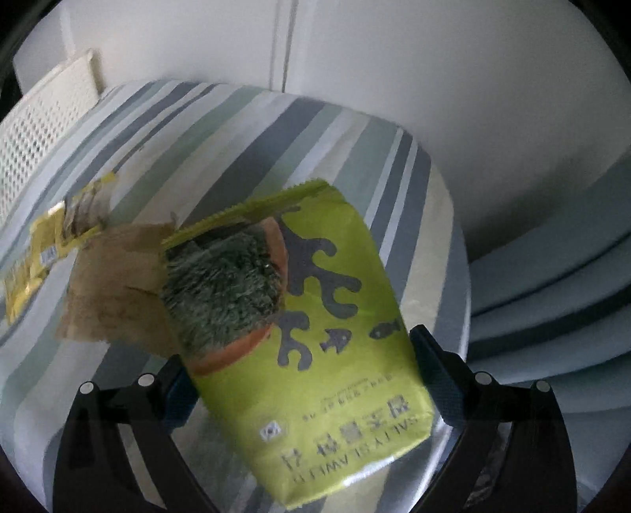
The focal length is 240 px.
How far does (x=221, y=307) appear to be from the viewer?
2.73 inches

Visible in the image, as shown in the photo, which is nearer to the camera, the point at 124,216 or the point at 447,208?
the point at 124,216

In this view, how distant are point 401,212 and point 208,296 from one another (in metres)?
0.166

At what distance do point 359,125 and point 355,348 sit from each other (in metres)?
0.237

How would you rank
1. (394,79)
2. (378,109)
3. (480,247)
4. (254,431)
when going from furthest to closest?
1. (480,247)
2. (378,109)
3. (394,79)
4. (254,431)

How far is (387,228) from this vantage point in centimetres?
17.9

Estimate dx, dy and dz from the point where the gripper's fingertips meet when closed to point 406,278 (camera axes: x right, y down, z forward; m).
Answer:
(0.064, -0.024, 0.036)

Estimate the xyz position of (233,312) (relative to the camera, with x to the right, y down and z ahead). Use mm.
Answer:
(-25, 16, 70)

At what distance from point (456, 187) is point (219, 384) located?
31.5cm

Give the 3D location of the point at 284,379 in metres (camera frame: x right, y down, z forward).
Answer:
(-0.009, 0.037, 0.069)

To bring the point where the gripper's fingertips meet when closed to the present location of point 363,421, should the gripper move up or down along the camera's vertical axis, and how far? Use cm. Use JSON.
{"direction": "down", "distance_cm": 2.1}

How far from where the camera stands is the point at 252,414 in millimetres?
65

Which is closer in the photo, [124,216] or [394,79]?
[124,216]

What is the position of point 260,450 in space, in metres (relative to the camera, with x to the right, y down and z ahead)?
(-0.018, 0.064, 0.061)

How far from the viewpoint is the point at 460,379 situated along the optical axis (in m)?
0.064

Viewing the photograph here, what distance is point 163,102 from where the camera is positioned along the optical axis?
21.2cm

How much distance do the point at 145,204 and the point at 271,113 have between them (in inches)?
6.11

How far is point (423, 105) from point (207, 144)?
0.216 metres

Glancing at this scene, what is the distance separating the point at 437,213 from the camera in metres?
0.198

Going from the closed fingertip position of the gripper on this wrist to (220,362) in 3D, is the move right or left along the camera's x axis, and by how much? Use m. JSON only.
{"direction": "left", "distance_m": 0.031}

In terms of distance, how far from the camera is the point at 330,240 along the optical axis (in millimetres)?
80

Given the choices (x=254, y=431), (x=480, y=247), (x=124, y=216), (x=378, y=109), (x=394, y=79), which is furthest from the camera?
(x=480, y=247)

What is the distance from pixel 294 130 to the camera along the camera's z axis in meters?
0.211

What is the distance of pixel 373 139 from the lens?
223mm

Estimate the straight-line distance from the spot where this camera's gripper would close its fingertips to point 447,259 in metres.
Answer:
0.124

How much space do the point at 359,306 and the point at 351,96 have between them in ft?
0.756

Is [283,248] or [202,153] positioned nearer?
[283,248]
